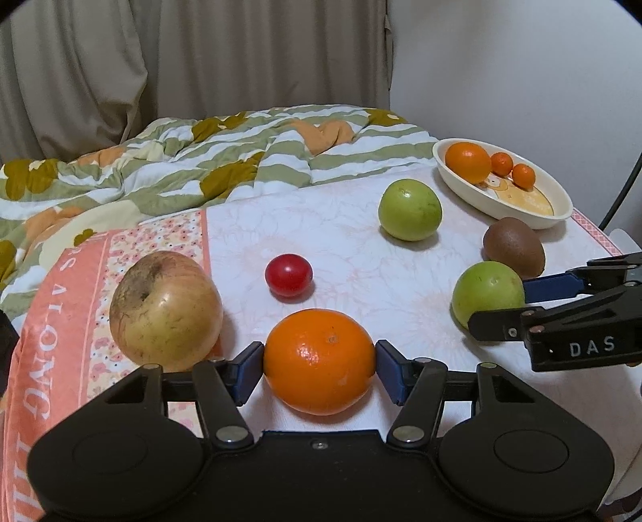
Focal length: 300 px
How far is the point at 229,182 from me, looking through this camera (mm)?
Maybe 663 millimeters.
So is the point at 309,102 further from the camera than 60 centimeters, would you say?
Yes
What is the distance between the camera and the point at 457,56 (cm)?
Its depth is about 78.9 centimeters.
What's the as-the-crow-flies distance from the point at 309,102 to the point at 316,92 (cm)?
Best guess: 6.4 centimeters.
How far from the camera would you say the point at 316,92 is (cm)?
128.2 centimeters, roughly.
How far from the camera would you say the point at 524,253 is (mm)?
Close to 209 millimeters.
